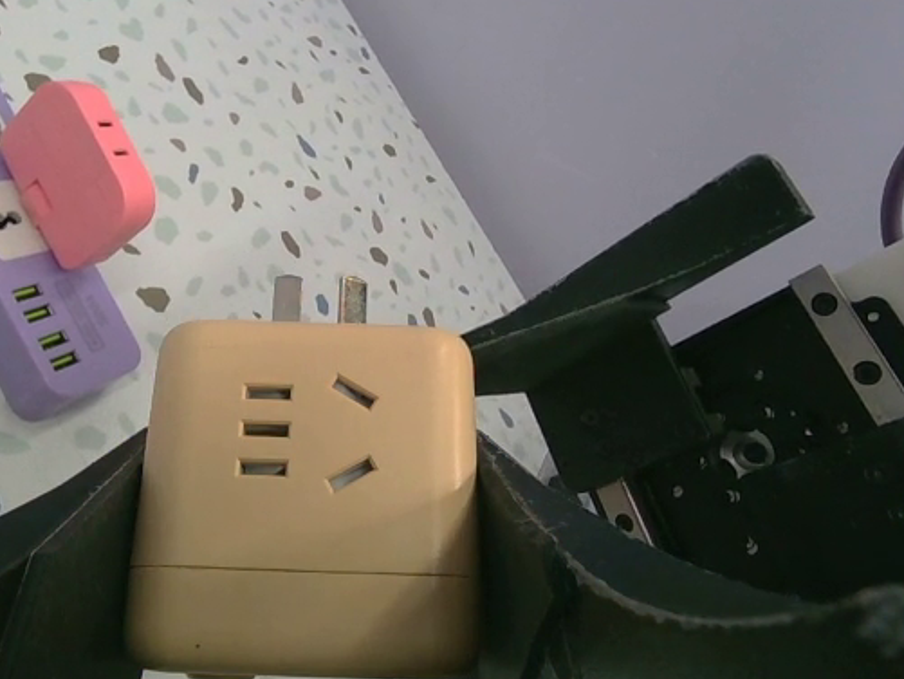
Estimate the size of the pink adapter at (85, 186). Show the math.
Real span ≈ 6.7 cm
Opposite edges: (34, 96), (120, 248)
Span in pixels = √((120 - 34)² + (248 - 96)²) = 175 px
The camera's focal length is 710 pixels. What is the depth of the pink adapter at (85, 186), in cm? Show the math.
Distance = focal length · real span / span in pixels = 710 · 6.7 / 175 = 27.2 cm
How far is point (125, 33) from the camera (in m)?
0.44
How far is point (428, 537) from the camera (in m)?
0.11
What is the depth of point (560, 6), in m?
0.64
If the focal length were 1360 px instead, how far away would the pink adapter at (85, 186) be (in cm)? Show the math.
Distance = focal length · real span / span in pixels = 1360 · 6.7 / 175 = 52.1 cm
